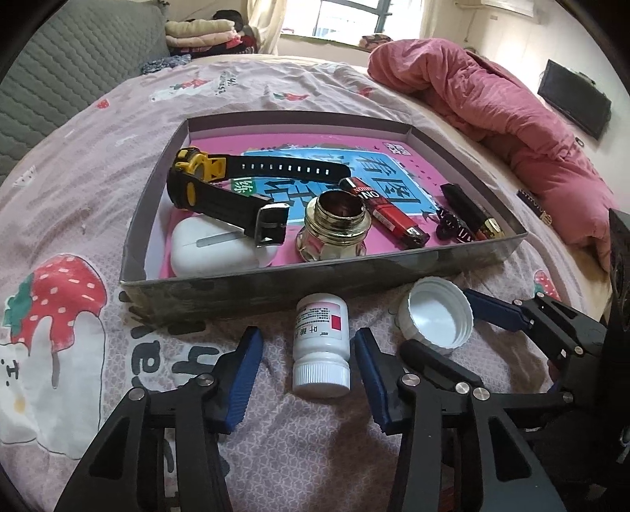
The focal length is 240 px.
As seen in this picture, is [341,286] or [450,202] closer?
[341,286]

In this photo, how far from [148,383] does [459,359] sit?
17.1 centimetres

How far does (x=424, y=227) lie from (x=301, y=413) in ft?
0.53

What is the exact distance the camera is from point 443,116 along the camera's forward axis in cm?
63.8

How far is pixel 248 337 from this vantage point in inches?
4.08

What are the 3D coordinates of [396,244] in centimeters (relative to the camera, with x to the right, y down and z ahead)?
(5.9, -1.8, 16.1)

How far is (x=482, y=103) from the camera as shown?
0.43 meters

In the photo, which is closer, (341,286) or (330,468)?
(330,468)

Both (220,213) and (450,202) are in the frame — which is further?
(450,202)

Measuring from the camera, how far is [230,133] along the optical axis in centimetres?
23.5

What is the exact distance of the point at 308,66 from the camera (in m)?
0.67

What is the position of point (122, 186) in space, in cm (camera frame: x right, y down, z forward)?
(-17.3, -7.7, 16.4)

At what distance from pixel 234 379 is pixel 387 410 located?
0.05 metres

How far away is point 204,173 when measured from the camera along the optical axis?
153 mm

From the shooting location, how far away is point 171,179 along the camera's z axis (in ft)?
0.41

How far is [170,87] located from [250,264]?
1.988 ft

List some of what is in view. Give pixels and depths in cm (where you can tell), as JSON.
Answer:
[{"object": "pink-and-blue booklet", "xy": [393, 173], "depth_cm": 22.9}, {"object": "bed sheet", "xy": [79, 166]}, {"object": "shallow tray", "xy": [315, 279], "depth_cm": 11.1}, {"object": "small white pill bottle", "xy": [321, 347], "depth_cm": 9.8}]

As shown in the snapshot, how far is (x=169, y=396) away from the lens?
0.06 meters
